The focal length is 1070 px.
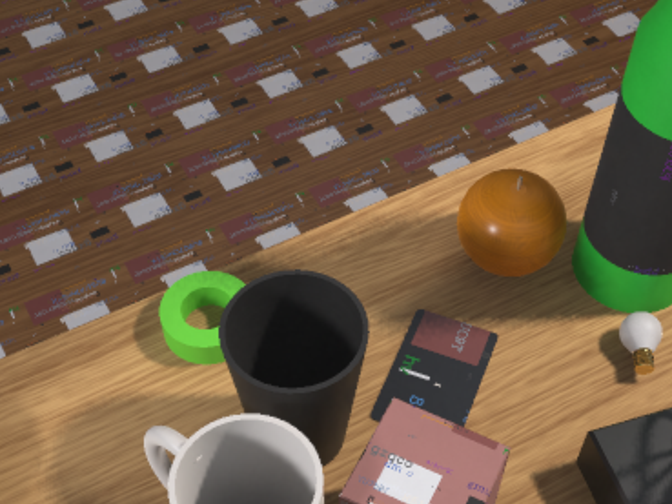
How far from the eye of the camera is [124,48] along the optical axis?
2208mm

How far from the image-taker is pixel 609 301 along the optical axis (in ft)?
2.195

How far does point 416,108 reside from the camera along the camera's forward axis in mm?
2101

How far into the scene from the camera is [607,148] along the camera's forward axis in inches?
23.90

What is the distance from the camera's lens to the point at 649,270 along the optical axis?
2.084ft

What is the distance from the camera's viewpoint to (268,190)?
1966 mm

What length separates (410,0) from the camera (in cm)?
230.5
